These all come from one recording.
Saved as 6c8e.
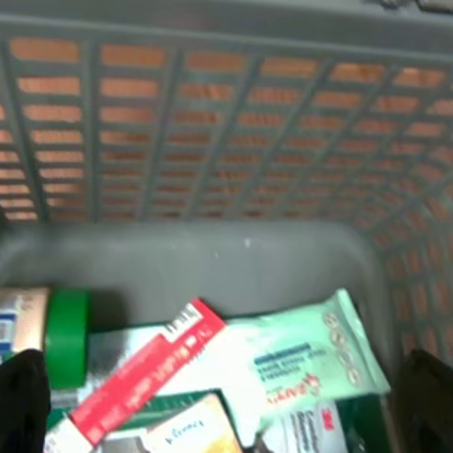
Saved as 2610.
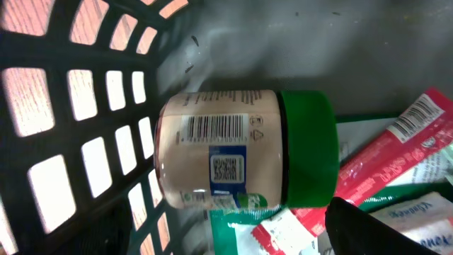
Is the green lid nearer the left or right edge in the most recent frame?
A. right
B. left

A.

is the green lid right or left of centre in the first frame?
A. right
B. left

B.

